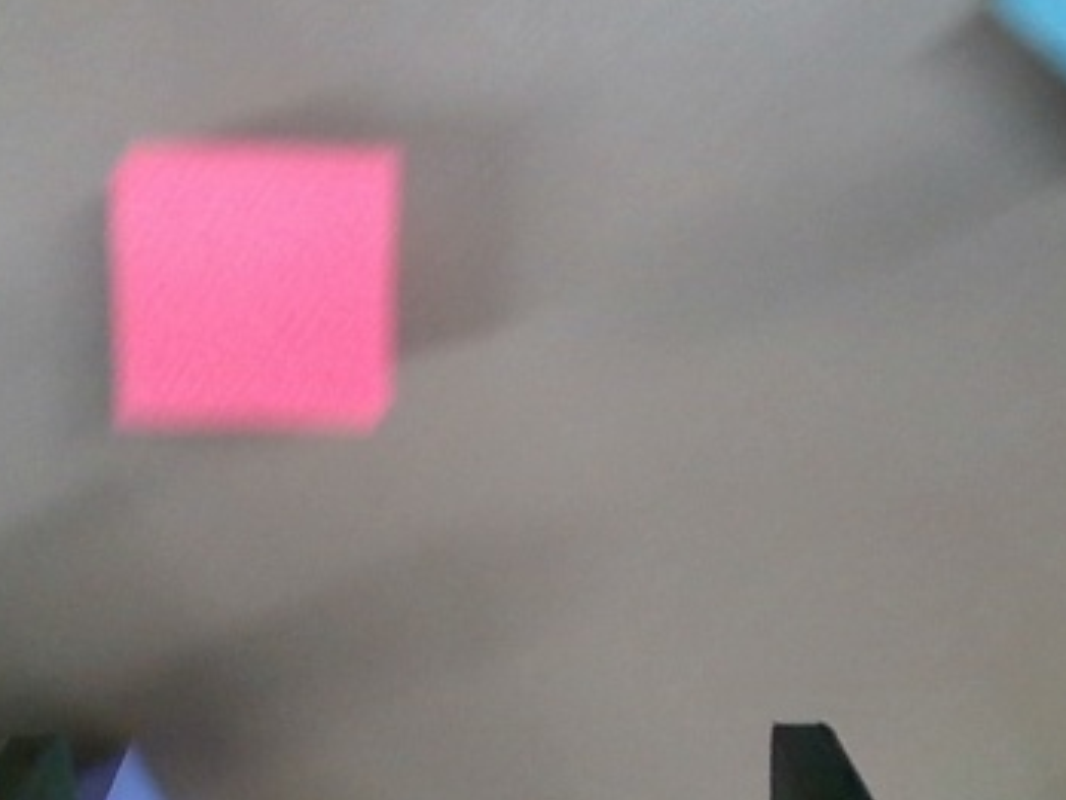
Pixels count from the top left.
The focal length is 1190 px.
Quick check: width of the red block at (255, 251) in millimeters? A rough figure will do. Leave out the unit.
63
